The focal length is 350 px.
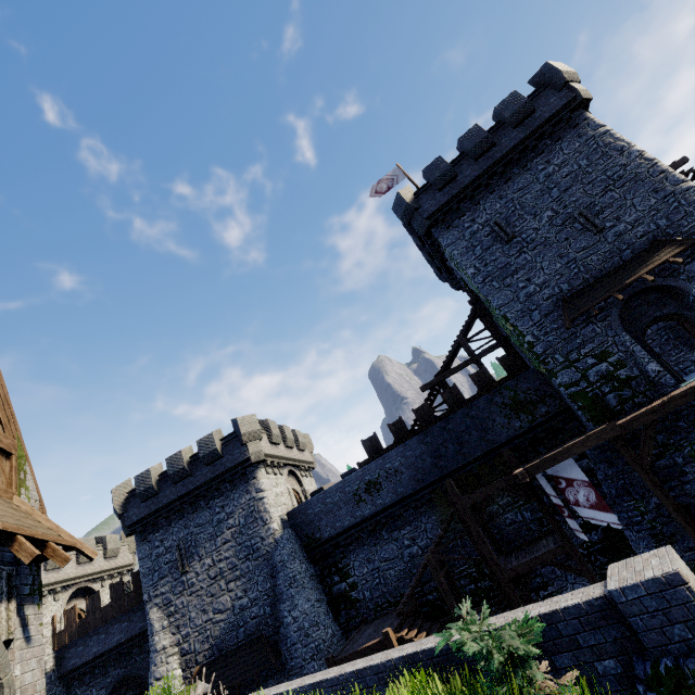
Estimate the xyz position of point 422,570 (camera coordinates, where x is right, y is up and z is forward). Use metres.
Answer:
(3.51, -10.37, 16.14)

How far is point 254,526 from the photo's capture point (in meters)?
21.4

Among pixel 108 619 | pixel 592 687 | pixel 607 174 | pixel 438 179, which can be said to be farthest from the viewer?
pixel 108 619

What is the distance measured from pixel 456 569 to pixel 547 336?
42.8ft

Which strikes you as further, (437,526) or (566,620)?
(437,526)

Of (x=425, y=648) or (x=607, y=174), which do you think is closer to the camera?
(x=425, y=648)

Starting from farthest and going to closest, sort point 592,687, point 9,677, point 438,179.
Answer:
point 438,179 > point 9,677 > point 592,687

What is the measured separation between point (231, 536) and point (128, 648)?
39.4 ft

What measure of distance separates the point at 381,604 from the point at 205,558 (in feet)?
35.9

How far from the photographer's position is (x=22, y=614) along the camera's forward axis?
6754 millimetres

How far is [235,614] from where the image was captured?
1992 cm

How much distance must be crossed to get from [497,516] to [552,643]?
14.0 m

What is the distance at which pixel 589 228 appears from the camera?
56.4 feet

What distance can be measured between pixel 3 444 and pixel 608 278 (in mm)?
22240

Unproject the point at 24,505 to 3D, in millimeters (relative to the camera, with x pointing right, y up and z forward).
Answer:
(-7042, -3444, 7574)

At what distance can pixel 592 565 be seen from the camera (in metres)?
16.2

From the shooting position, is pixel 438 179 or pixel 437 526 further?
pixel 438 179

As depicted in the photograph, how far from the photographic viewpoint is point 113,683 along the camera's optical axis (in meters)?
23.2

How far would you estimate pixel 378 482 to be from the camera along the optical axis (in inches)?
819

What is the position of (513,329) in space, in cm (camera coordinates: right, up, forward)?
(866, 94, 1817)

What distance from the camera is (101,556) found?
100 feet

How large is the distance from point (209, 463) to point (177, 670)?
11.1 meters

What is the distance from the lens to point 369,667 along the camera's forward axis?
758cm
